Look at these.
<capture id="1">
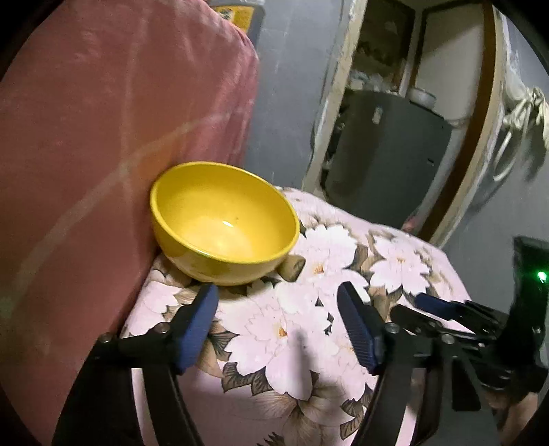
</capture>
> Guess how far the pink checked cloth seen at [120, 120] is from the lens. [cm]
7.5 cm
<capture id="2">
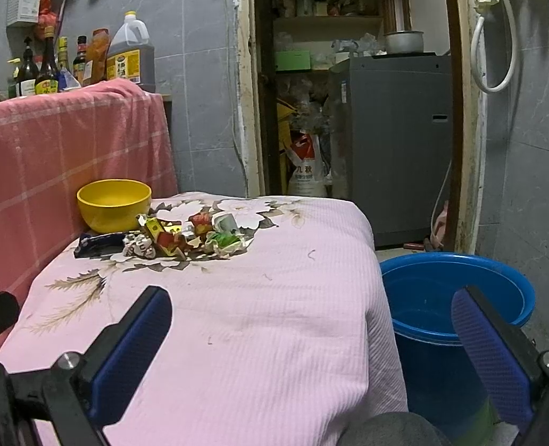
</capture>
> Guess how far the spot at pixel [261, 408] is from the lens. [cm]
21.0 cm
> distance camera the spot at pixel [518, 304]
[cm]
36.9 cm
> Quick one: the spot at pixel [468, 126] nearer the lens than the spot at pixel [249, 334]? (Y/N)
N
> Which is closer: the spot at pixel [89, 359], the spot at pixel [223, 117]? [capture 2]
The spot at pixel [89, 359]
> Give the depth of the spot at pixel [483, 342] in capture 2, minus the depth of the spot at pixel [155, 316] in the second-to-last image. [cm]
-6.1 cm
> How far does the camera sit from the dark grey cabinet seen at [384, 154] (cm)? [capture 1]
91.4 cm
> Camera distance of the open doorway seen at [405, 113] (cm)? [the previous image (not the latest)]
77.3 cm
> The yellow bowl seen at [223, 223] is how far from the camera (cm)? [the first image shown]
24.5 cm
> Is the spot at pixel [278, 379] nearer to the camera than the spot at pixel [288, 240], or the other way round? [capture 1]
The spot at pixel [278, 379]
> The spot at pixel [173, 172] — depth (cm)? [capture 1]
17.8 cm
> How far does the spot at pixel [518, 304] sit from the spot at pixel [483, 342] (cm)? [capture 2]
42.2 cm
